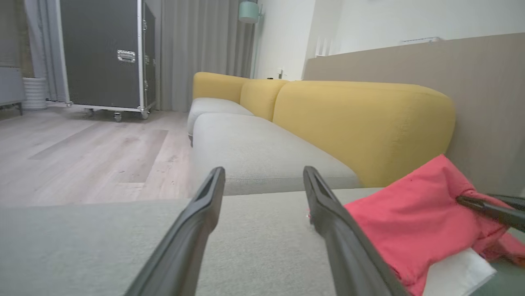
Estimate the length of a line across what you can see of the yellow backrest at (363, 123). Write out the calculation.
Real span: about 42.6 cm
Endpoints: (361, 182), (365, 82)
Span in the image = sqrt((365 - 361)^2 + (182 - 82)^2) = 100 px
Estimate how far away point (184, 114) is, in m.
3.073
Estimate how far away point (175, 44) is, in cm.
298.0
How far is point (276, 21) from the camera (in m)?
2.456
